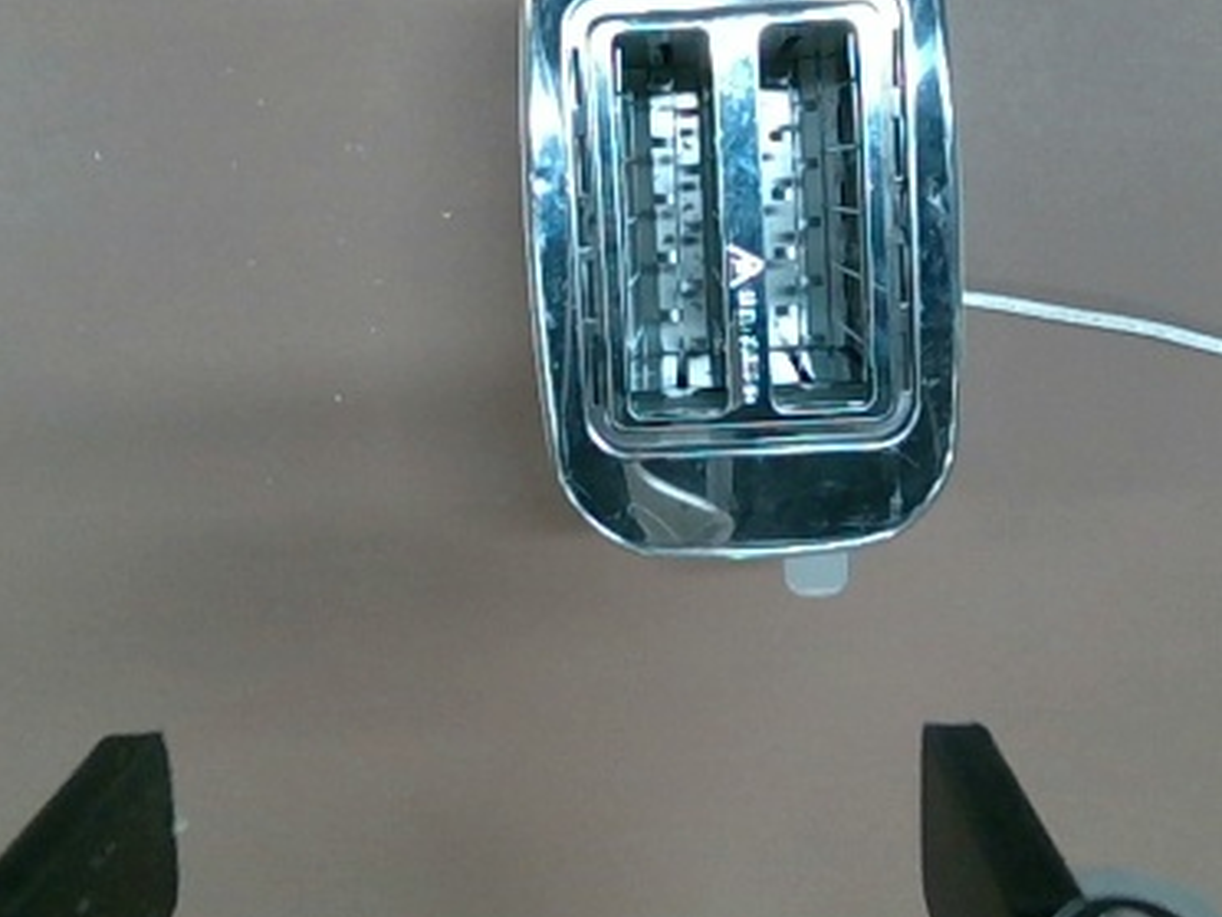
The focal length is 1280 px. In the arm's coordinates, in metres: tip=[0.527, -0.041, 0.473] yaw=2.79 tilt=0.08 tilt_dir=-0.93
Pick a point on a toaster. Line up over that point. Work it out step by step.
Toaster: at (737, 251)
Spot straight below the gripper: (652, 385)
Gap right in the image ≈ 0.031 m
Gap up in the image ≈ 0.051 m
Image right, in the arm's axes = (cos(yaw), sin(yaw)) = (cos(2.79), sin(2.79)) = (-0.939, 0.344)
Image up, in the arm's axes = (-sin(yaw), cos(yaw)) = (-0.344, -0.939)
Move = gap right × image right + gap up × image up = 0.031 × (-0.939, 0.344) + 0.051 × (-0.344, -0.939) = (-0.047, -0.037) m
Target = tip + move = (0.527, -0.041) + (-0.047, -0.037) = (0.480, -0.078) m
Length of the move = √((-0.047)² + (-0.037)²) = 0.060 m
Lined up before the move (within 0.02 m)? 0.060 ≥ 0.02, so no
